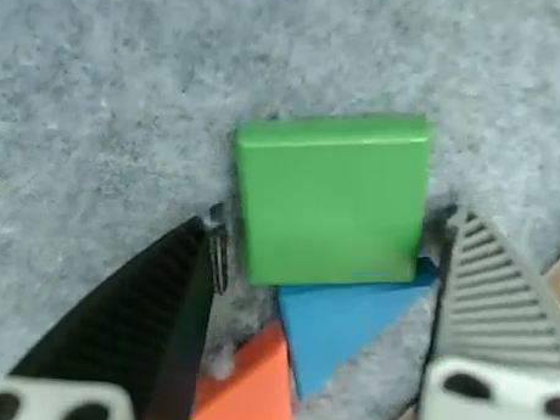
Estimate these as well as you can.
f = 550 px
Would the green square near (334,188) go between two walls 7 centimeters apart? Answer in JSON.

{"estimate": true}

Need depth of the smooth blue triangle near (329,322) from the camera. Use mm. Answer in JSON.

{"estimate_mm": 119}

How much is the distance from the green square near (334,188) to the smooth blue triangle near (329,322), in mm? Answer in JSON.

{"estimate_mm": 35}

